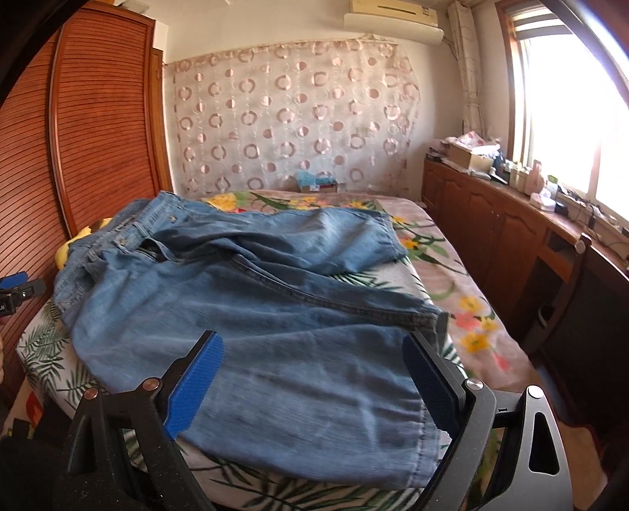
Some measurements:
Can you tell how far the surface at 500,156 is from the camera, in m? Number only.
1.147

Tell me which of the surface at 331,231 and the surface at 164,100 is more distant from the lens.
surface at 164,100

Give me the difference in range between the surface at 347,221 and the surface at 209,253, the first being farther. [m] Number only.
0.098

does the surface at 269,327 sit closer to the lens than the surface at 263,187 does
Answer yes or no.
Yes.

